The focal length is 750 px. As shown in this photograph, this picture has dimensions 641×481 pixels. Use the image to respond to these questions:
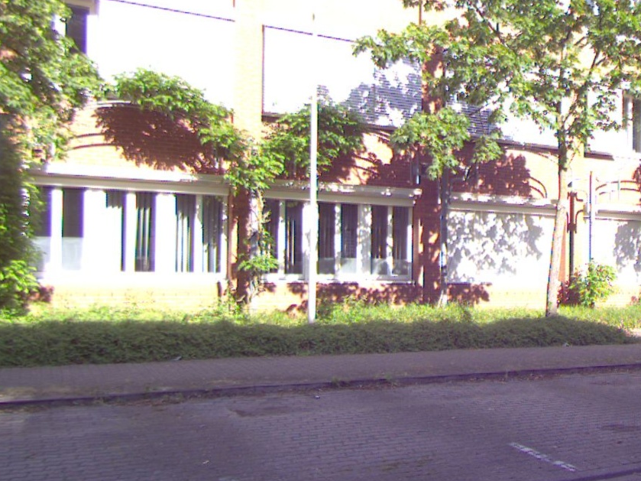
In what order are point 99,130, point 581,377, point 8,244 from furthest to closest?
point 99,130
point 8,244
point 581,377

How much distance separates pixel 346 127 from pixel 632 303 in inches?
368

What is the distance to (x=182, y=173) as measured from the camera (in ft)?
55.5

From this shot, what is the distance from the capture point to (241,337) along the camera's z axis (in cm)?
1216

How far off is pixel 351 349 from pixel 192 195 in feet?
21.6

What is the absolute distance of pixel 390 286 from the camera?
61.4 feet

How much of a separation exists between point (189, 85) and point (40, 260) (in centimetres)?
461

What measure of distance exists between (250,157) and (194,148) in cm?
142

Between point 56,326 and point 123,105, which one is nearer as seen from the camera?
point 56,326

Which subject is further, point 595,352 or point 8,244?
point 8,244

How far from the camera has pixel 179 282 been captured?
1710cm

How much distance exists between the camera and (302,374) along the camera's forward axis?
961cm

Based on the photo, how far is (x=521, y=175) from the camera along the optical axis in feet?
66.0

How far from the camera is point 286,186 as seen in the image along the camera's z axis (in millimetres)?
17938

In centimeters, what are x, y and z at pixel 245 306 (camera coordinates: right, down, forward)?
(-151, 133, 1642)

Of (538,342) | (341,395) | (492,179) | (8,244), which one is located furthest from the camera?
(492,179)

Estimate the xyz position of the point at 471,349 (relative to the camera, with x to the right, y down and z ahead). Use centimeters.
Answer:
(246, 172, 1209)

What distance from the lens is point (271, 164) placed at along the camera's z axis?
54.1 feet

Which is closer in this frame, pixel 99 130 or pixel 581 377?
pixel 581 377

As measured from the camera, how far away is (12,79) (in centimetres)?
1053

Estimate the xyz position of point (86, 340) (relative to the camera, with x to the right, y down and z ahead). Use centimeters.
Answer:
(-320, 136, 1137)

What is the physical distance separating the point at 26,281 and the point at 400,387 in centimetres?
867

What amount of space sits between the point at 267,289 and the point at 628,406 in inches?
428
